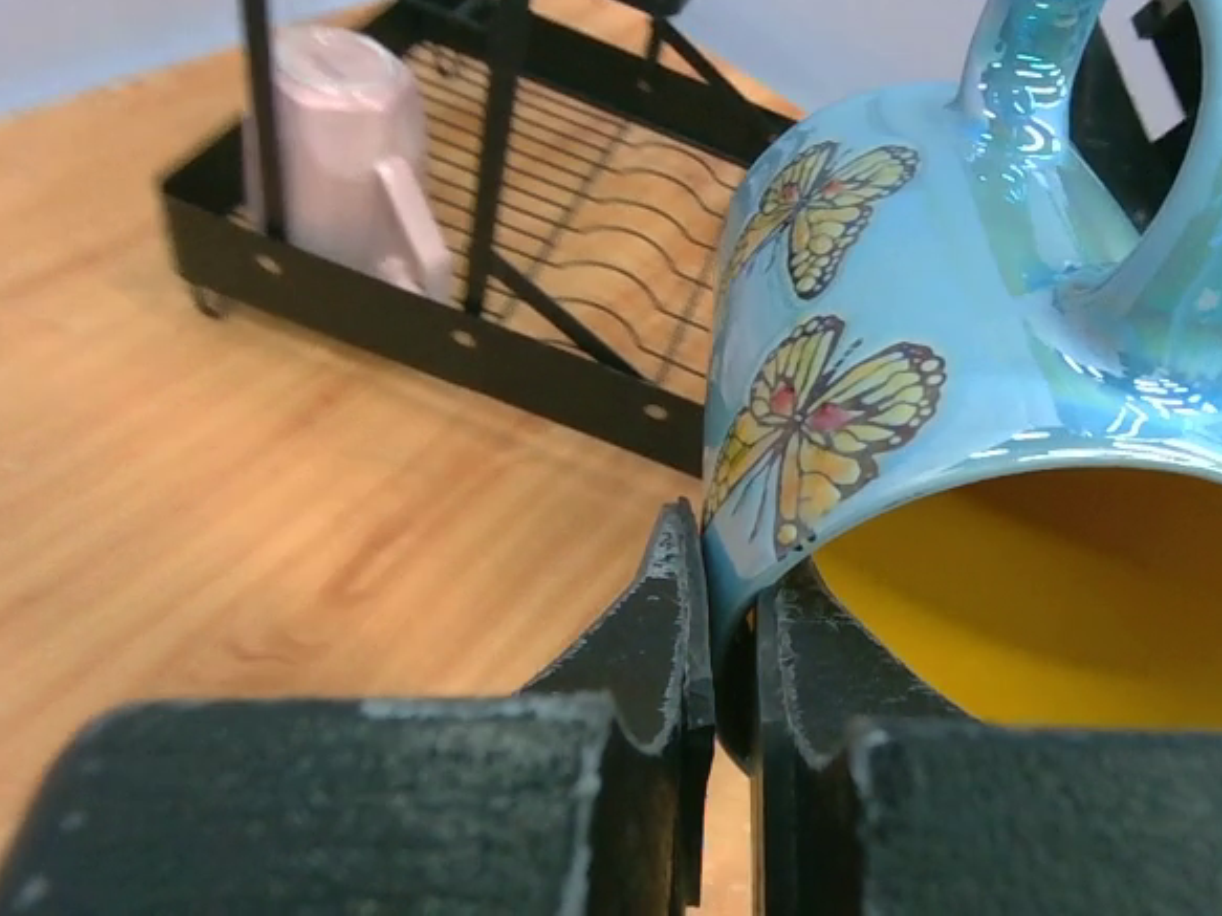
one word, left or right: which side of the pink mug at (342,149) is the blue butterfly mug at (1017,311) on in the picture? right
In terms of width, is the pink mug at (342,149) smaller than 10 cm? yes
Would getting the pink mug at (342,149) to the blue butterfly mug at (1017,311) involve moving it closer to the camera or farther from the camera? closer
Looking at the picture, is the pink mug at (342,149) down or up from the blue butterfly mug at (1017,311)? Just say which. up
